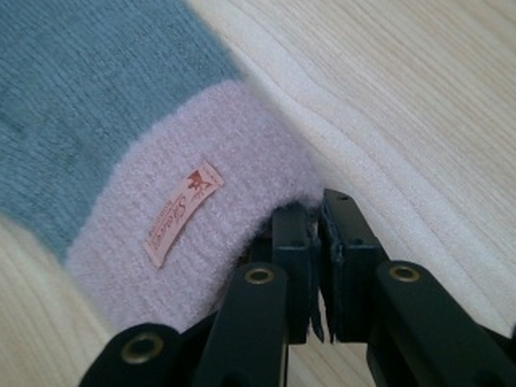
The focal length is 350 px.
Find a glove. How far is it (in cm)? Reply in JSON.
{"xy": [100, 84], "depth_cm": 14.1}
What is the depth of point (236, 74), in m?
0.153
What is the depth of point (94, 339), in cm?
13.1
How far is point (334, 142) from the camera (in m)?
0.150
